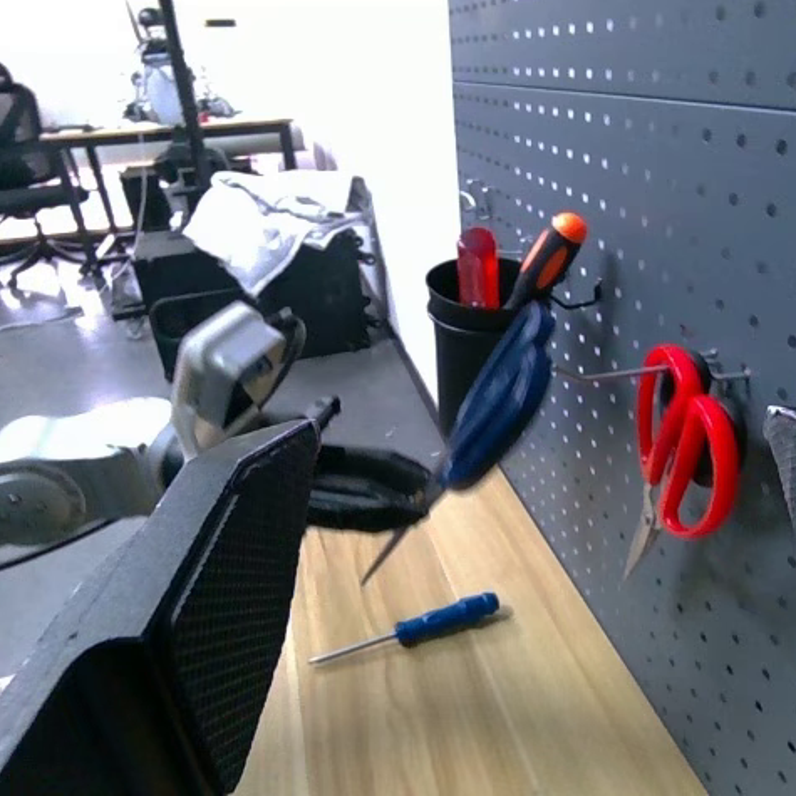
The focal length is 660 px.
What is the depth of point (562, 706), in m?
0.459
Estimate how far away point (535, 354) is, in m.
0.365
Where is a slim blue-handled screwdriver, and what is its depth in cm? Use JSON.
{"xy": [465, 612], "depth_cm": 52.6}
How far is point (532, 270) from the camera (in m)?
0.402
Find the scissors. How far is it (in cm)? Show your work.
Position in the image: (498, 409)
Endpoints: (452, 488), (550, 316)
Size in the image = √((550 − 452)² + (488 − 316)²) = 198 px
Physical size ≈ 11.3 cm
Distance from the camera = focal length × physical size / size in the image = 660 × 11.3 / 198 = 37.7 cm
